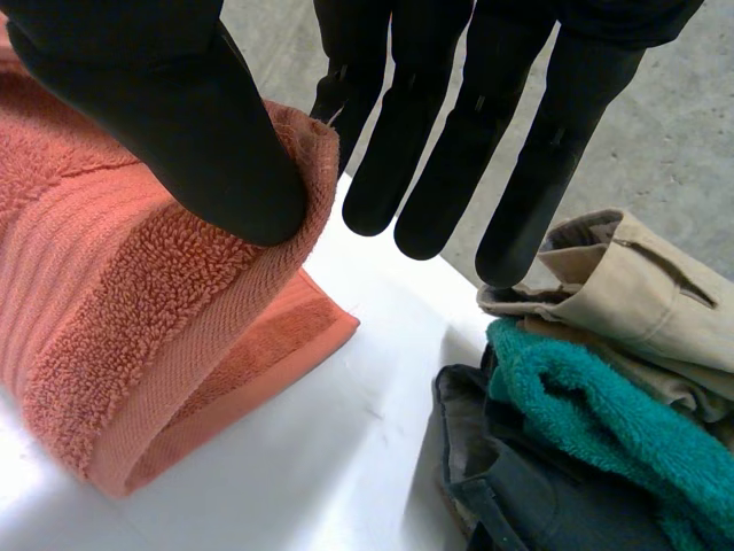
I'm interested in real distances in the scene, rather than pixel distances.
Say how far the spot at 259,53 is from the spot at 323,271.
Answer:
The distance is about 43.9 cm.
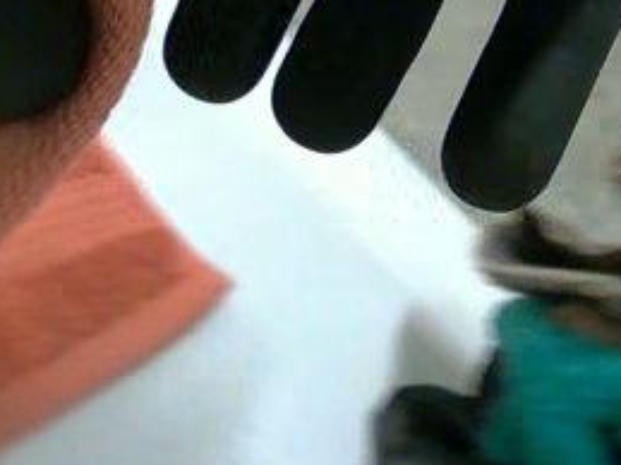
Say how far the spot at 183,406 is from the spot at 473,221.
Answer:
The distance is about 38.0 cm.
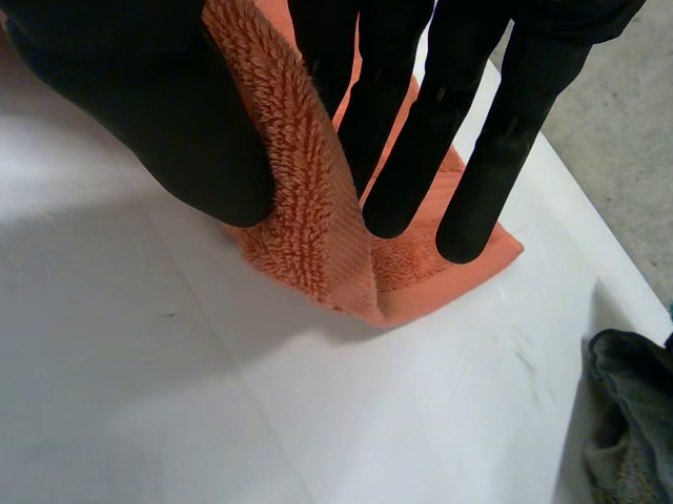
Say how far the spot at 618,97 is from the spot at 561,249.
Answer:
The distance is about 24.4 cm.
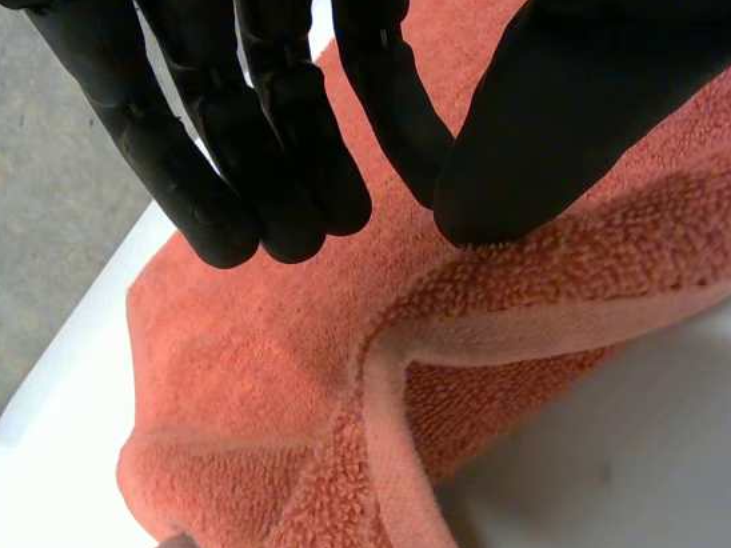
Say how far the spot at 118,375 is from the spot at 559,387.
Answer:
The distance is about 34.5 cm.
